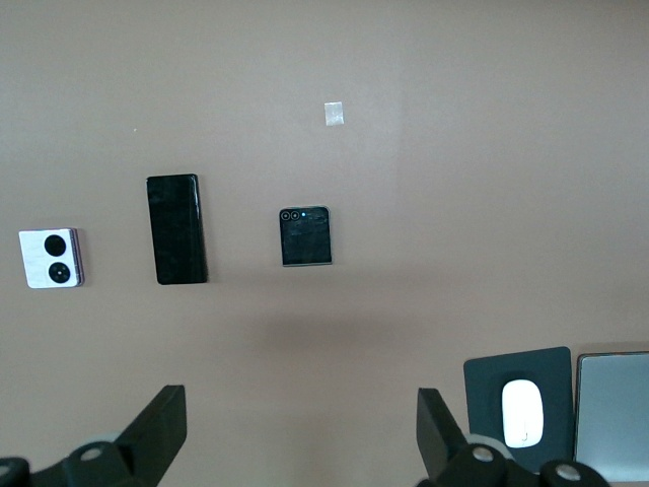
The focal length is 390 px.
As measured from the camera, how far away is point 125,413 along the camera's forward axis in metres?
0.620

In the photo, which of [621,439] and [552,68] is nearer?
[552,68]

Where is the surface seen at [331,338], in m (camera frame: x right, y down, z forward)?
(0.005, 0.136, 0.594)

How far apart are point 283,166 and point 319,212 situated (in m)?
0.082

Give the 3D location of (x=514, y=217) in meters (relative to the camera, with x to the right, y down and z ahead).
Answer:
(0.268, -0.043, 0.561)

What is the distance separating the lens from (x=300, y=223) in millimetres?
563

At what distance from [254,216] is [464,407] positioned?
436mm

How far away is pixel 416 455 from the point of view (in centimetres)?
62.2

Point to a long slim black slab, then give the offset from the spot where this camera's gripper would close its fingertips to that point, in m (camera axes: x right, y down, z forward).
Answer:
(177, 228), offset (-0.205, -0.090, 0.400)

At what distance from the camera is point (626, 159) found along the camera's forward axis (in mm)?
545

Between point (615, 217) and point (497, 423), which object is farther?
point (497, 423)

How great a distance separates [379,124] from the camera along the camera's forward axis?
543 millimetres

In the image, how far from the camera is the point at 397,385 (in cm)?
60.4

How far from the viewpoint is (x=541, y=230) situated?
22.16 inches

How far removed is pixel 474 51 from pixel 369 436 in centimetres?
58.6

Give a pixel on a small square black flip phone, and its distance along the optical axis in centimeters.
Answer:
(305, 236), 56.5 centimeters

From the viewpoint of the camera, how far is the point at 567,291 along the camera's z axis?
1.891 feet

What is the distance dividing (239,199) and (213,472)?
0.444 meters

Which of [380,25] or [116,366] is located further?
[116,366]
